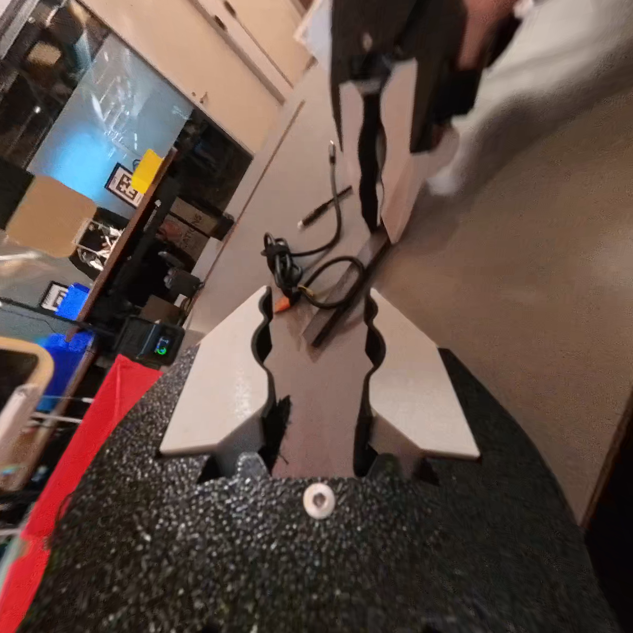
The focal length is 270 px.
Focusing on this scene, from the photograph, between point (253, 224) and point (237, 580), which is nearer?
point (237, 580)

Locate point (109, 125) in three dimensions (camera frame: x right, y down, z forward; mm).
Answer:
(-2329, -2154, 2990)

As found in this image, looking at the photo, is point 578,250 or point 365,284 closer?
point 578,250

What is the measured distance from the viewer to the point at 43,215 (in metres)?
1.26

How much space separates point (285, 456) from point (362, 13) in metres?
0.28

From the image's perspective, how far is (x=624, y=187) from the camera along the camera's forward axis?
11.9 centimetres

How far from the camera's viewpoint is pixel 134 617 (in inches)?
1.48

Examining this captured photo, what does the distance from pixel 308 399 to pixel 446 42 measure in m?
0.21

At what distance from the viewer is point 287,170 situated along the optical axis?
47.0cm

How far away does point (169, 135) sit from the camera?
331.4 centimetres

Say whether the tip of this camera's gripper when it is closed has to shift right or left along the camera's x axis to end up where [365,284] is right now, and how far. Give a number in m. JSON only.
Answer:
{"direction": "right", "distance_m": 0.039}

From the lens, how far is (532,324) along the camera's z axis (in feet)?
0.40

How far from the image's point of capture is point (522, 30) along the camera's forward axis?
0.20 meters

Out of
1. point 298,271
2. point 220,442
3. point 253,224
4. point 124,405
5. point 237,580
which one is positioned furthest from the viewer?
point 253,224

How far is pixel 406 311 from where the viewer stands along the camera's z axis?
17.4cm

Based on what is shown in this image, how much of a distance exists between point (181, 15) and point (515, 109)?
15.713 ft

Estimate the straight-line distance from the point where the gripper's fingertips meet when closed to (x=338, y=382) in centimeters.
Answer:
7.5

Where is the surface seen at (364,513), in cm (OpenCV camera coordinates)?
(0.9, 3.6, 4.8)

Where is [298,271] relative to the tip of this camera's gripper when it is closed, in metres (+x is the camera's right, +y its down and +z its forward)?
(-0.018, -0.029, 0.111)

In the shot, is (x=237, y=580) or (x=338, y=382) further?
(x=338, y=382)

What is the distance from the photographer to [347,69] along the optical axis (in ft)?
0.55

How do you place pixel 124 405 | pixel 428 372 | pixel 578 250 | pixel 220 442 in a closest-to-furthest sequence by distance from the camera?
pixel 220 442, pixel 428 372, pixel 578 250, pixel 124 405

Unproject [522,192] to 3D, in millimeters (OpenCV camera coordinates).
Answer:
(118, -71, 152)

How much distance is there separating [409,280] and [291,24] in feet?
18.03

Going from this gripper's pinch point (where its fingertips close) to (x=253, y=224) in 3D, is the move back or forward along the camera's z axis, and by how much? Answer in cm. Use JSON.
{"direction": "forward", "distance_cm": 33.5}

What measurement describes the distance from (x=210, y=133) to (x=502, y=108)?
4372 mm

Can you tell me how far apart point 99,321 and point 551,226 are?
6.362 feet
